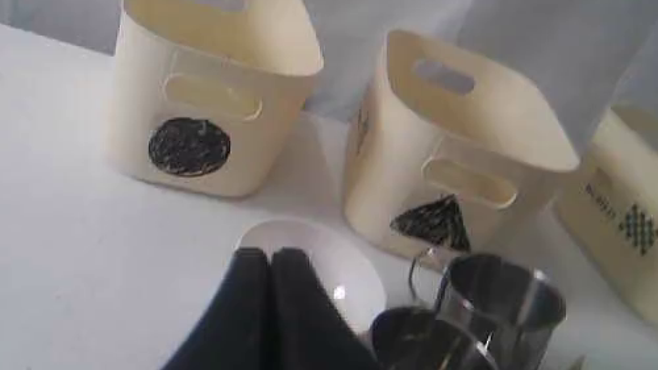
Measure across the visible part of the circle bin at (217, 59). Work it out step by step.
Real size ≈ 15.7 cm
Opposite edges: (116, 52), (300, 108)
Size in pixels = √((300 − 116)² + (108 − 52)²) = 192 px
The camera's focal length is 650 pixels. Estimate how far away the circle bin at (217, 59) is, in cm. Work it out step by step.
Depth = focal length × real size / size in pixels = 650 × 15.7 / 192 = 53.2 cm
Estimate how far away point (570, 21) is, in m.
0.801
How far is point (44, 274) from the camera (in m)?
0.450
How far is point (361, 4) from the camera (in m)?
0.797
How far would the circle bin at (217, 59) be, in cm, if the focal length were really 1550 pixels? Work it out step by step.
Depth = focal length × real size / size in pixels = 1550 × 15.7 / 192 = 126.7 cm
